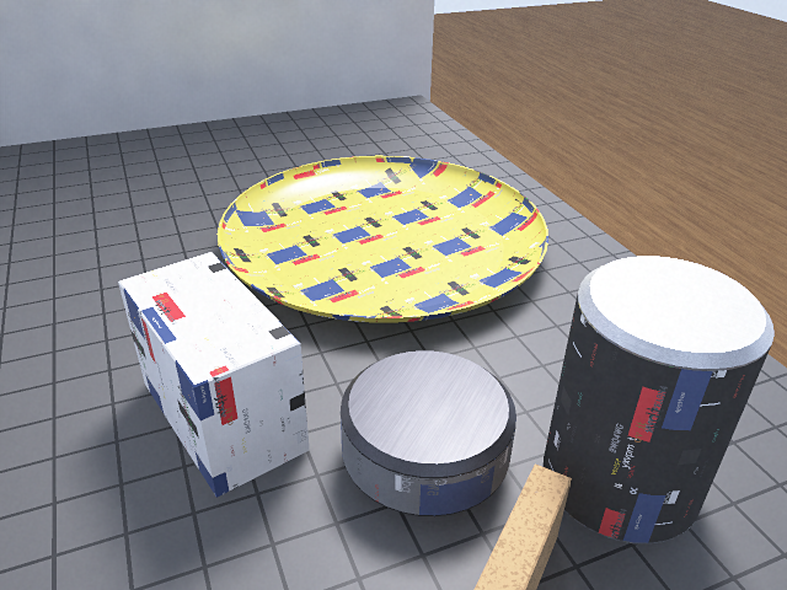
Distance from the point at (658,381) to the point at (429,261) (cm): 26
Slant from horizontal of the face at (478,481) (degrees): 90
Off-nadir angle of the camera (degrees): 55
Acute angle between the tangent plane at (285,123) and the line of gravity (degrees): 90
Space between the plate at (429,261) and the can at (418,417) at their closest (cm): 5
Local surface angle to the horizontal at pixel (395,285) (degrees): 0
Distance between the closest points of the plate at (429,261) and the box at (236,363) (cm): 4
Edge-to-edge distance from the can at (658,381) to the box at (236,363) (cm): 12
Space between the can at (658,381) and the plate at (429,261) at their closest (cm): 10
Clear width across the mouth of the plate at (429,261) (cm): 24
